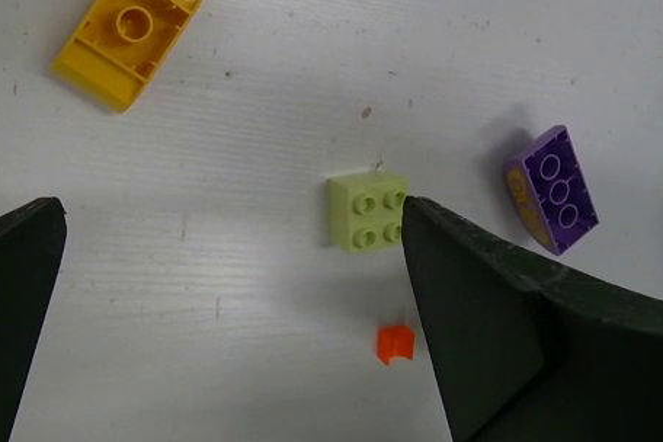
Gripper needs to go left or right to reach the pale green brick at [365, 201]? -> right
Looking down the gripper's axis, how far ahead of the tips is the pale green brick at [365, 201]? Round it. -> 6 centimeters
